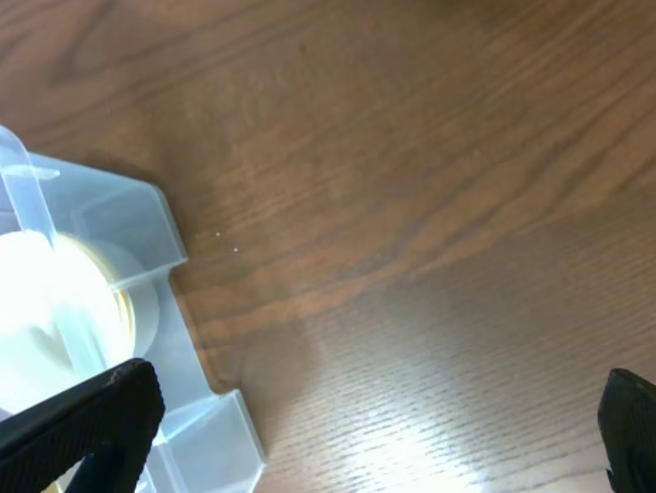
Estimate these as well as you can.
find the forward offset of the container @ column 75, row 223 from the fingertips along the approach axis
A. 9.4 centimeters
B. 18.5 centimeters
B
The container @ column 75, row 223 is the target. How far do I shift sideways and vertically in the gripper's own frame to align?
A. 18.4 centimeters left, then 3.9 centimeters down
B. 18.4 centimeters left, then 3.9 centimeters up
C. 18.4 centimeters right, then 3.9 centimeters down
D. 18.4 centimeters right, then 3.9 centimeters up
A
